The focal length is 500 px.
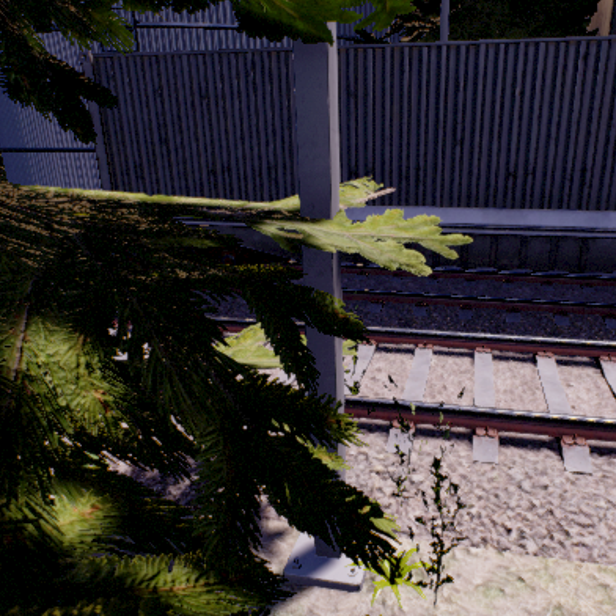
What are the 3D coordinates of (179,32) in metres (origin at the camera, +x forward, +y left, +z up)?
(14.21, 3.25, 7.29)

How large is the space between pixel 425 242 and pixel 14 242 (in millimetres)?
1655

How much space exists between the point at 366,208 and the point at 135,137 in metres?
4.28

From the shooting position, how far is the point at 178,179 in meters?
9.40

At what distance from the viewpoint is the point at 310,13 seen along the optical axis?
2.19 metres

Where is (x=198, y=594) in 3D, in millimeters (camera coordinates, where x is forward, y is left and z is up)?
(921, 188, -514)

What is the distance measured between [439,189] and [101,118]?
6.01m

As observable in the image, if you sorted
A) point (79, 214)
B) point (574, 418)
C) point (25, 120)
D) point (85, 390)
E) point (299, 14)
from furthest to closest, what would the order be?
point (25, 120) > point (574, 418) > point (299, 14) > point (79, 214) > point (85, 390)

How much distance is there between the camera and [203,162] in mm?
9145

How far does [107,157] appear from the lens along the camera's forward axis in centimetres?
967

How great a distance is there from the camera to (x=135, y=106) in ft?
30.4

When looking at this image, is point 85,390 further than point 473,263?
No

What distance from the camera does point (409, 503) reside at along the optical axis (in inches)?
152

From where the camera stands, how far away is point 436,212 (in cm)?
794

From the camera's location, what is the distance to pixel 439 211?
793 cm

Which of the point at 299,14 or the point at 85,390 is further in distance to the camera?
the point at 299,14

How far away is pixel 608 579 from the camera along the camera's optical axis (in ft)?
9.96

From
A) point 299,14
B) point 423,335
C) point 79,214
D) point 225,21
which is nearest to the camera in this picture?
point 79,214

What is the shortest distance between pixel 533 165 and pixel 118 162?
23.5 feet

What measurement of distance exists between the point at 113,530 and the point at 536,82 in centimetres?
801

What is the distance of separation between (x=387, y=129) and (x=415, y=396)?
4.59 meters

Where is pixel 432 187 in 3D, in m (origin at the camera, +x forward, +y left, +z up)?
(7.96, -2.06, 1.94)

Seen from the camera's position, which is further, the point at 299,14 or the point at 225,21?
the point at 225,21
